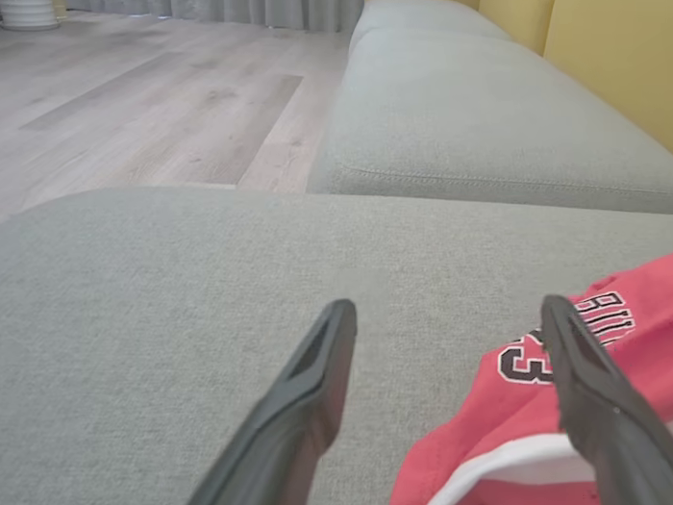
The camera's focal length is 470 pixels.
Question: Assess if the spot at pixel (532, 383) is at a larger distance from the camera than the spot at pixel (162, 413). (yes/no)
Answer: no

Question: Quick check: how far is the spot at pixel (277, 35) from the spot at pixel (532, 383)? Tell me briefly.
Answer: Around 3466 millimeters.

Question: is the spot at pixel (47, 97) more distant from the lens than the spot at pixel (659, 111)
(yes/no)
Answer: yes

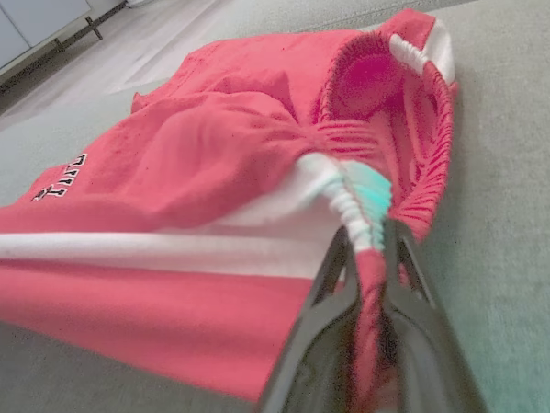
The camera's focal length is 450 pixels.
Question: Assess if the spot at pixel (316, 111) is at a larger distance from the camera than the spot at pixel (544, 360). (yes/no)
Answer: yes

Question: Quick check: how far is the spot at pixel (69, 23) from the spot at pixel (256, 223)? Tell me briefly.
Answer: Around 3028 millimeters.

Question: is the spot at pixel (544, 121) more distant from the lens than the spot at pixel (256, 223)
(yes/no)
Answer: yes

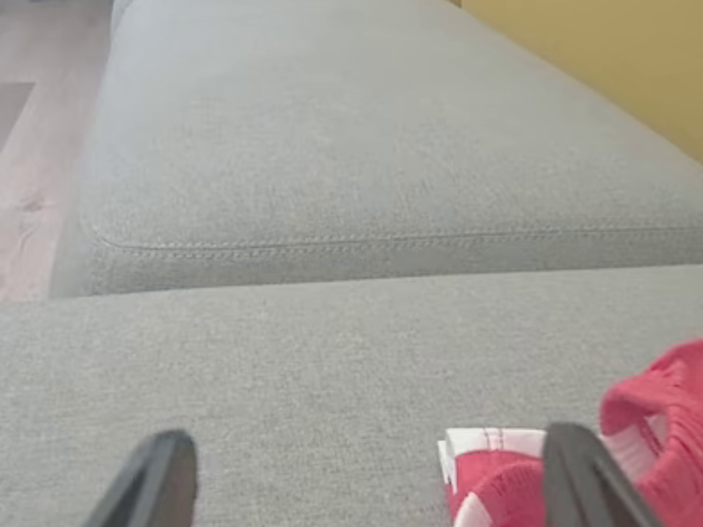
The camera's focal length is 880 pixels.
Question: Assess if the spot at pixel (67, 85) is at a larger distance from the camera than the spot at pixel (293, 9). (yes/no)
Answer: yes

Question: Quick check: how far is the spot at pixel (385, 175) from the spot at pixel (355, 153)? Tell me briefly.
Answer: Around 42 millimeters.

